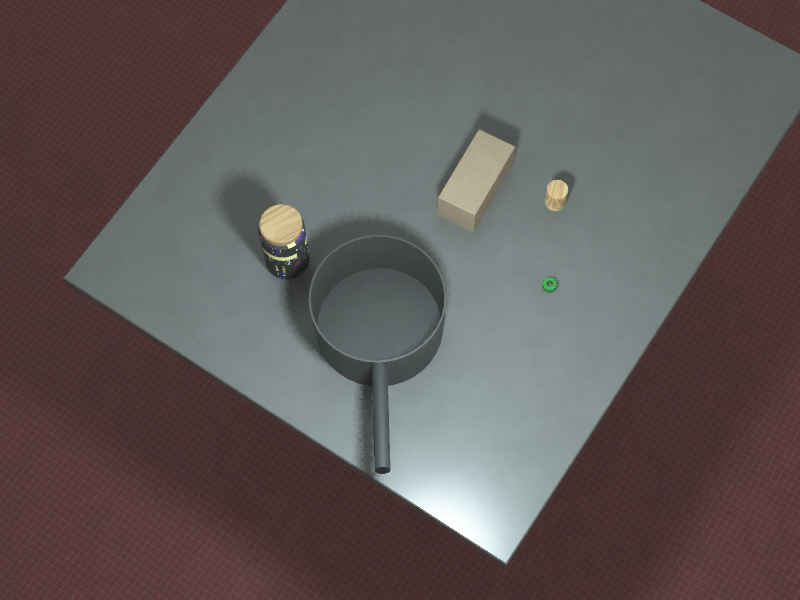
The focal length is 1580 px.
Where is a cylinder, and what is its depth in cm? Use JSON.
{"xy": [556, 195], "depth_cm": 242.5}
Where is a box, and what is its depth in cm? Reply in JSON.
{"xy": [476, 180], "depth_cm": 241.2}
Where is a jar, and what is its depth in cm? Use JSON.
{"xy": [284, 241], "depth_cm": 229.7}
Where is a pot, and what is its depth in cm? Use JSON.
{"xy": [378, 318], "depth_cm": 239.4}
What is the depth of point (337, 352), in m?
2.265
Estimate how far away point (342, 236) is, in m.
2.450
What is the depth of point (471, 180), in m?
2.412
